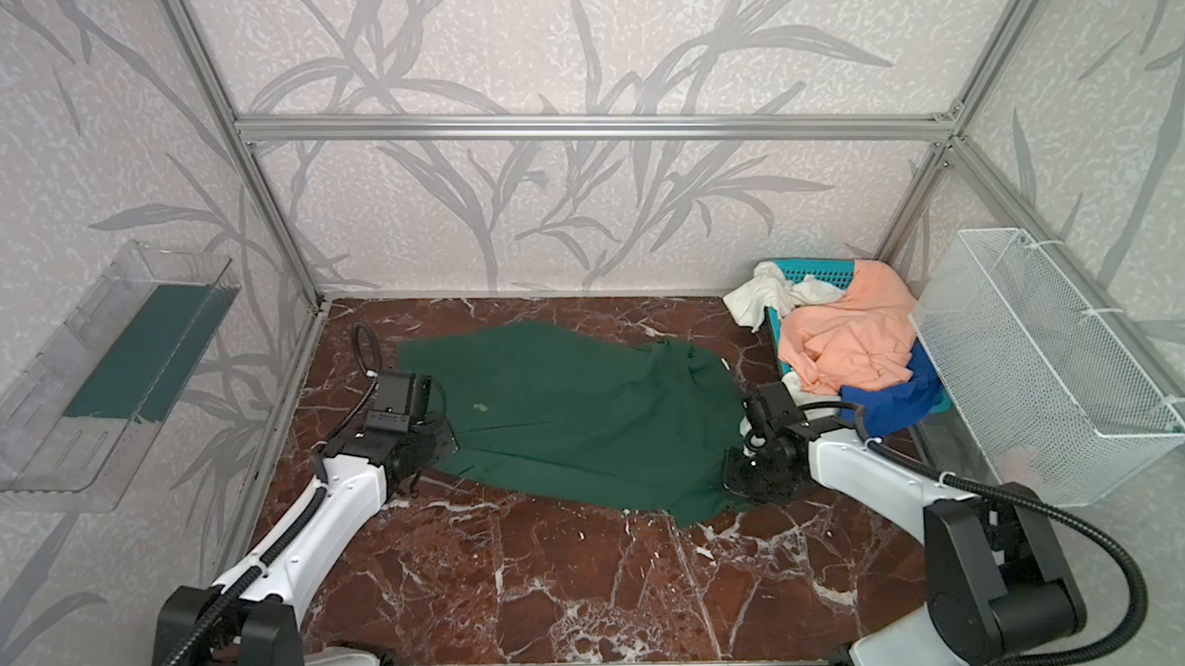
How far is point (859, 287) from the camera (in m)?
1.158
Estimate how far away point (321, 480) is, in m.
0.558
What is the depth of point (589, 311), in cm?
121.9
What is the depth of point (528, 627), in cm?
82.1
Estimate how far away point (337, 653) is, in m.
0.602
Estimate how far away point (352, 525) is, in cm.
55.3
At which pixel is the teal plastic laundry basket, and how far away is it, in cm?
(839, 274), 117.3 cm
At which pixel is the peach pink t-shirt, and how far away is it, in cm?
(861, 339), 103.5 cm
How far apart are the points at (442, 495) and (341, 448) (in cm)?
37.3
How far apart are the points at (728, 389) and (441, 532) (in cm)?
56.9
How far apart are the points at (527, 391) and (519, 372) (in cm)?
5.1
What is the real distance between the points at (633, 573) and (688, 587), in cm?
8.2
